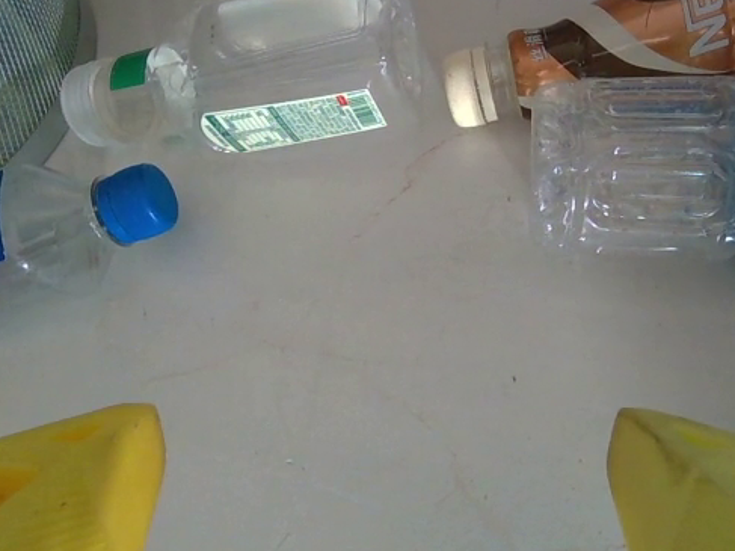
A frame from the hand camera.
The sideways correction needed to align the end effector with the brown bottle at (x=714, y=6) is 11.2 centimeters right.
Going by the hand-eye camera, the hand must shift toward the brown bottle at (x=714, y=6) up.
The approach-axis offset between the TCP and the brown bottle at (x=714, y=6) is 14.5 centimeters.
